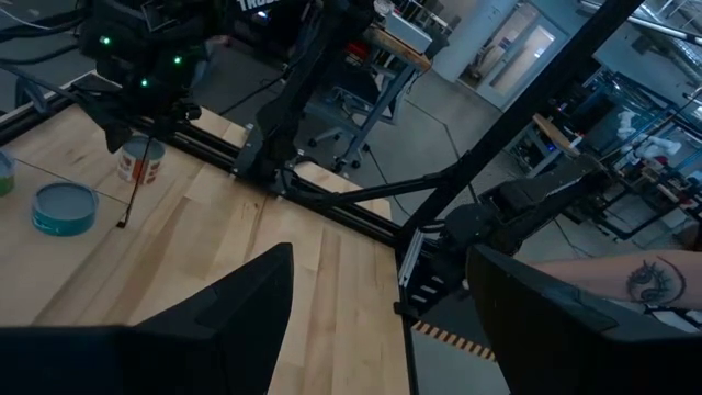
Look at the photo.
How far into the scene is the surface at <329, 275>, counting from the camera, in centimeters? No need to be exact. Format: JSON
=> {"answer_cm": 70}
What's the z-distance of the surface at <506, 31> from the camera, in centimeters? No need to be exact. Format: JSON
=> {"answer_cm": 523}
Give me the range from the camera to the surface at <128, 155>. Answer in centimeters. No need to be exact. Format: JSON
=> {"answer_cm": 56}
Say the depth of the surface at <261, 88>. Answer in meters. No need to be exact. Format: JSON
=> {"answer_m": 2.95}
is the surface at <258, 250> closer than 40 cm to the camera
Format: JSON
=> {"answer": false}
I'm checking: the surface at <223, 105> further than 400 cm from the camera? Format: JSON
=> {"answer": false}
